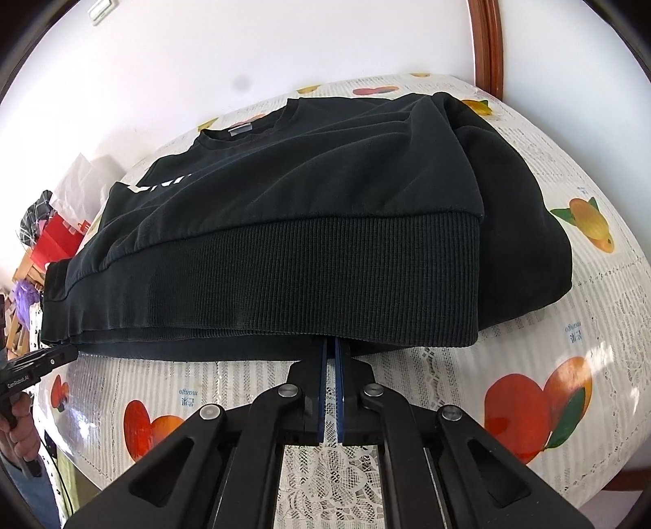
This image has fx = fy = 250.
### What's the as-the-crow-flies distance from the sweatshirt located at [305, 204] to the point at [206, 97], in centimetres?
56.8 cm

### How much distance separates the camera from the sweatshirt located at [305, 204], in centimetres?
11.3 cm

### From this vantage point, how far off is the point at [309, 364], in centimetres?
9.4 cm

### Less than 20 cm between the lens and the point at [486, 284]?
Yes

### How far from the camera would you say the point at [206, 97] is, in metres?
0.425 m

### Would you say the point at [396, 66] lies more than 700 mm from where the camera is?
No

